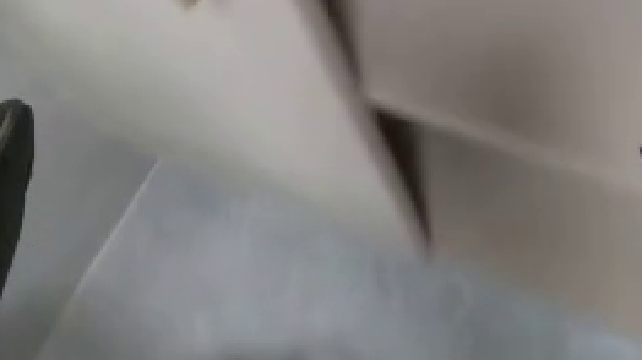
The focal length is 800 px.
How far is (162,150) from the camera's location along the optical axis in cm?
90.3

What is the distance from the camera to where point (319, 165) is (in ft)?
2.151

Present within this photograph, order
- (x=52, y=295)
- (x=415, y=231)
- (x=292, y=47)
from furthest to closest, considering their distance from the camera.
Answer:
1. (x=52, y=295)
2. (x=415, y=231)
3. (x=292, y=47)

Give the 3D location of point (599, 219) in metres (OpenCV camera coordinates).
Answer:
(0.255, 0.035, 0.754)

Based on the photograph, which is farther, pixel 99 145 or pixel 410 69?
pixel 99 145

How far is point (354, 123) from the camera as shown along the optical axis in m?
0.536

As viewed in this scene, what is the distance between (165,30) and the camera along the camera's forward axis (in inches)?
21.71

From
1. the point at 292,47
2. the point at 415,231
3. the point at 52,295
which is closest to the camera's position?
the point at 292,47

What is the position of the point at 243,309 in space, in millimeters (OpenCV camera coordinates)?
(-92, 152, 949)

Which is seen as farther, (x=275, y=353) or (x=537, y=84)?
(x=275, y=353)

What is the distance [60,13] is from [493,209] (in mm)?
438

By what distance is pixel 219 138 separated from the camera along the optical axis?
2.398 feet

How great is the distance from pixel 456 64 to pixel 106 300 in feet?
2.138

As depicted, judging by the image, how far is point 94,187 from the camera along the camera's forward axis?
992 millimetres

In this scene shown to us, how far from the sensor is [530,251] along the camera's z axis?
76.3cm

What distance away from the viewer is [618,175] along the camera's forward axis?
466 mm

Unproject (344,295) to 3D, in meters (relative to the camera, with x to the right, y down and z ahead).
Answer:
(0.025, 0.130, 0.920)

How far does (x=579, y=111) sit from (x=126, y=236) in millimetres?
699

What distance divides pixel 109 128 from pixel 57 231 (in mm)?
145

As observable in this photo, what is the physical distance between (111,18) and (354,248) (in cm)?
45.2

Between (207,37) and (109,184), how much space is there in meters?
0.531

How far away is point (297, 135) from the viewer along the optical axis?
62.1 centimetres

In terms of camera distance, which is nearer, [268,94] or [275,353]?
[268,94]
